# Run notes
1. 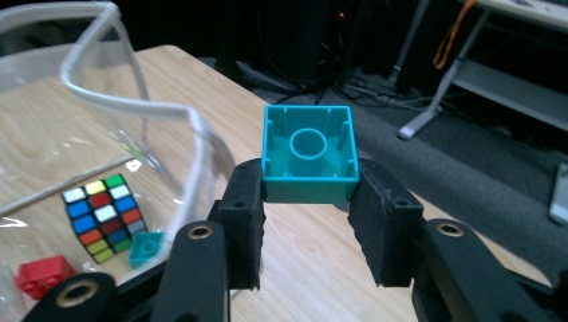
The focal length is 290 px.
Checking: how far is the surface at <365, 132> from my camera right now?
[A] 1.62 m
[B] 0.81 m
A
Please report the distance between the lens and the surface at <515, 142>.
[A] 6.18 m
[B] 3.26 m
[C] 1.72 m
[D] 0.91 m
C
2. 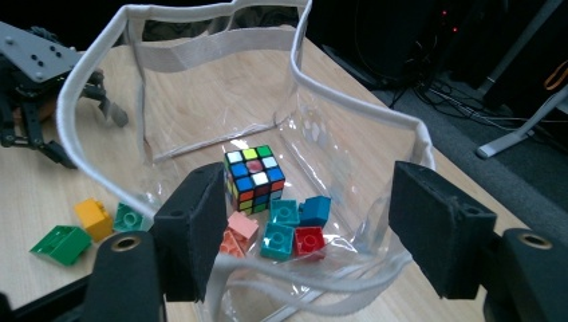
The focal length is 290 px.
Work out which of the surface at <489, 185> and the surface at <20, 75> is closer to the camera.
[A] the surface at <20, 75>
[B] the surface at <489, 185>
A
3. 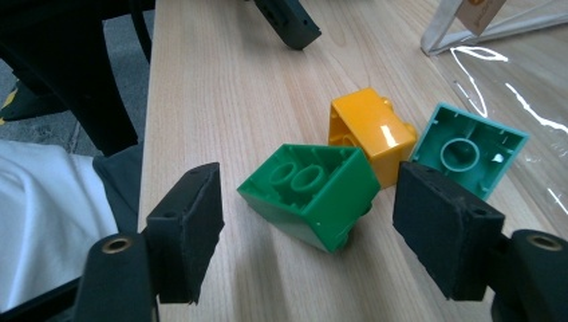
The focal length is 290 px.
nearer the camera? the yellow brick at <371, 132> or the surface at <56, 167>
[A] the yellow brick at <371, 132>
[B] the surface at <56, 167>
A
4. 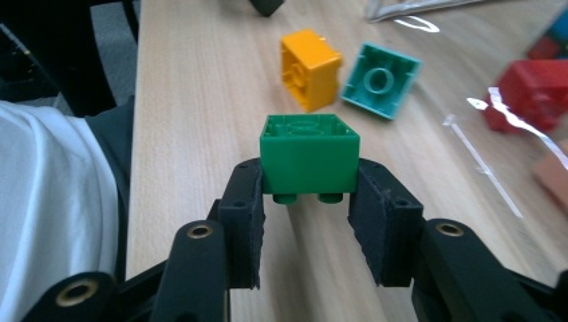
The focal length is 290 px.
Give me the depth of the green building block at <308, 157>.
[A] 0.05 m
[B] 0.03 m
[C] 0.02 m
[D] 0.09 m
D
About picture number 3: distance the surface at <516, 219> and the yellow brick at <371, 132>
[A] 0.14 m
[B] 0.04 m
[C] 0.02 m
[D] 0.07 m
D
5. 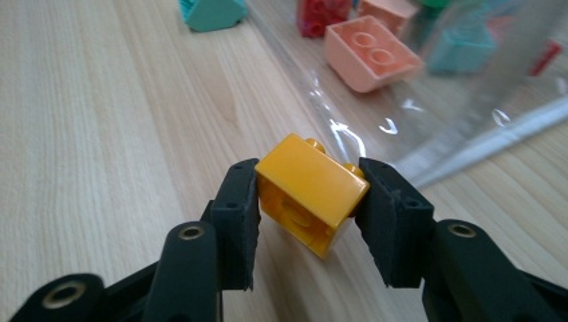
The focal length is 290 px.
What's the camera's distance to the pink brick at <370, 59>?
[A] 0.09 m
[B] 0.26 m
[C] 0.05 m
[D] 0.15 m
D
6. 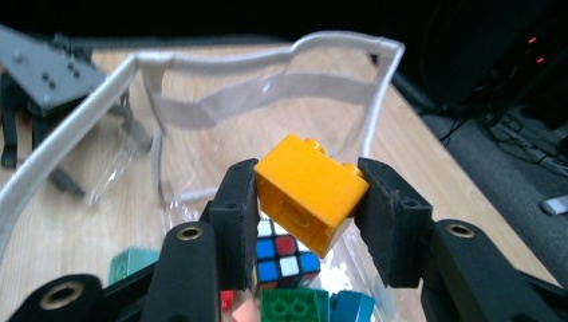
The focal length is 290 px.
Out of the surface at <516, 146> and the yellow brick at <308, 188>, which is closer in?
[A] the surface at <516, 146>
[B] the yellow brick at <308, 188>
B
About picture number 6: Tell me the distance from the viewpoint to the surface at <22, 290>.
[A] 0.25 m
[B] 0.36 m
A
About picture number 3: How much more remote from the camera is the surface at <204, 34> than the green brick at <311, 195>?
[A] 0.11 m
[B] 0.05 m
A
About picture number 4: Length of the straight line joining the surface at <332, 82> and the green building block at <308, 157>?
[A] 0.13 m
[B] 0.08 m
B
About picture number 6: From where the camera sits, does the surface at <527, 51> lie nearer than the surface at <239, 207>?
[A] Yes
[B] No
B
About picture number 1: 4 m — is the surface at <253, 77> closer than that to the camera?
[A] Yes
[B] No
A
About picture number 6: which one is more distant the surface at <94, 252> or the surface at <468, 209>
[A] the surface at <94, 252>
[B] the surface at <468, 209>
B
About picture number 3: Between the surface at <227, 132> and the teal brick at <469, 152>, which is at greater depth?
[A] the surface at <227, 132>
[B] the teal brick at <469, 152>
A
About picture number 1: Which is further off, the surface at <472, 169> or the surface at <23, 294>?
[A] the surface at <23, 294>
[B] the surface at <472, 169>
B
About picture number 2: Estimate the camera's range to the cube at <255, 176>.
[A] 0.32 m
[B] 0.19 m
A
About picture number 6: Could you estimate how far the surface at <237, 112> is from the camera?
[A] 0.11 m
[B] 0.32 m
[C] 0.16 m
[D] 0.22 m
D
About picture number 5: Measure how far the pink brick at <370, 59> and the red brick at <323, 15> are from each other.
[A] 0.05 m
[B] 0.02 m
A
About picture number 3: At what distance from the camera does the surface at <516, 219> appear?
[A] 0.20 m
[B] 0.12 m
B
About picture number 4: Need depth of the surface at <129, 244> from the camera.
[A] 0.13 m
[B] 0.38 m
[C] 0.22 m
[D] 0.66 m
A
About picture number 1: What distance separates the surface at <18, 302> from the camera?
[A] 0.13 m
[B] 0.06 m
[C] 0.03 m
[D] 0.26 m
D
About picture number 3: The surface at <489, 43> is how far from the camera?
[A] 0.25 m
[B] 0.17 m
B
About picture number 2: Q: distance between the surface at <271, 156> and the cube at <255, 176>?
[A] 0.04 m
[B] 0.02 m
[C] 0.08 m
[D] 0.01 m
A
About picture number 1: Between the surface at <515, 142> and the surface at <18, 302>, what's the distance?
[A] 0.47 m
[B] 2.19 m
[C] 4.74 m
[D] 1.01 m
B
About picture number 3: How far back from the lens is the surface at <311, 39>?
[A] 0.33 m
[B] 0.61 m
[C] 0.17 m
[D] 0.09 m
C
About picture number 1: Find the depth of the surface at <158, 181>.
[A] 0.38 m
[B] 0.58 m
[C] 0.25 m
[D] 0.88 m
A
